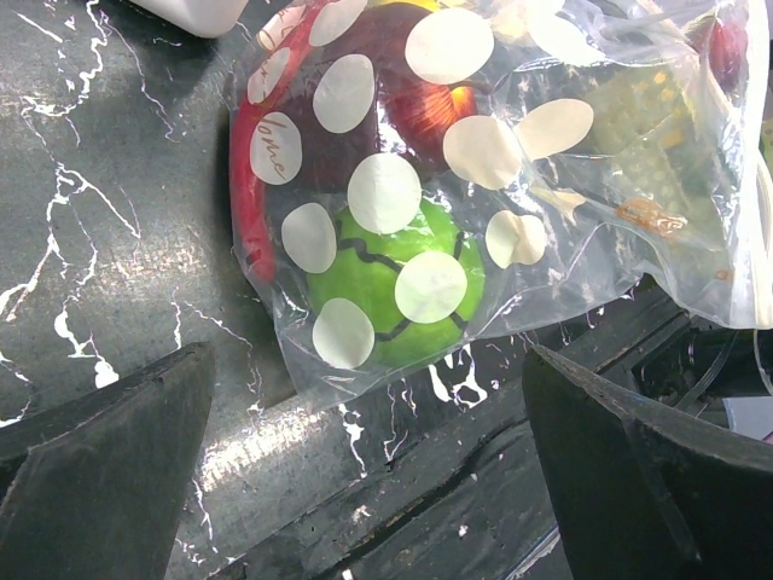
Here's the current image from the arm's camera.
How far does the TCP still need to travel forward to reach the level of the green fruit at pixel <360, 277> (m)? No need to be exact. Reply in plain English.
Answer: Depth-wise, along the approach, the green fruit at pixel <360, 277> lies in front of the fingers by 0.05 meters.
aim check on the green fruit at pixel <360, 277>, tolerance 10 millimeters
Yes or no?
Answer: No
